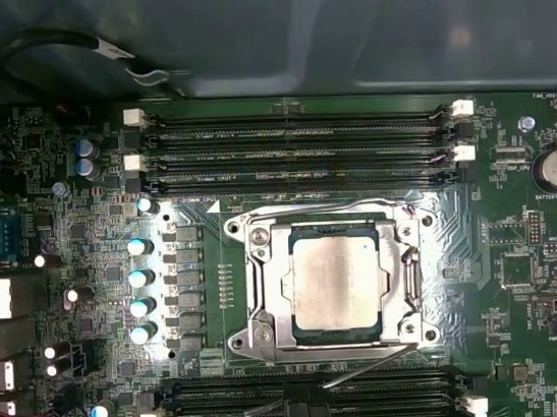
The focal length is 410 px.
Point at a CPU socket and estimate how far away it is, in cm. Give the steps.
Position in the image: (334, 270)
Edges: (248, 284), (420, 277)
Apparent size = √((420 − 248)² + (284 − 277)²) = 172 px
Physical size ≈ 8.3 cm
Distance = focal length × physical size / apparent size = 410 × 8.3 / 172 = 19.8 cm
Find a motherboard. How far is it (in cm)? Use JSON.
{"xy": [232, 251], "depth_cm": 19.7}
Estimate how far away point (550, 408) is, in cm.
20.2
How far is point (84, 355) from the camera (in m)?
0.187
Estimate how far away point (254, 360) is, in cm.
19.7
